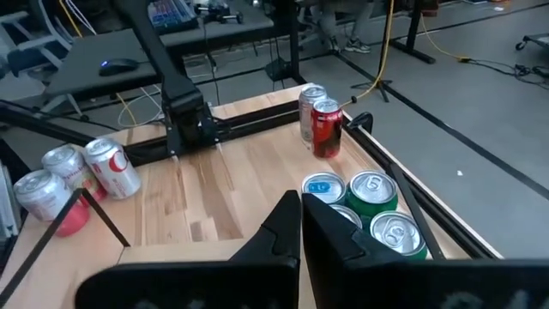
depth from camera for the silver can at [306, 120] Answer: 0.65 m
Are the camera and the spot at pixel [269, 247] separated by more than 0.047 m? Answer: Yep
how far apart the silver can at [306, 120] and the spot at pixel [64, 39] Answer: 2.70 m
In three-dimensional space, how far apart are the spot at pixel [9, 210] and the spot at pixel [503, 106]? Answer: 3.00 m
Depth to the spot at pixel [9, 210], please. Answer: 0.54 m
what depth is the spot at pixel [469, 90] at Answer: 2.52 m
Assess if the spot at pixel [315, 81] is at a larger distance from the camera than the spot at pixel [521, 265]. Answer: Yep
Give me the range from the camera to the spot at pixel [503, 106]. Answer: 2.28 m
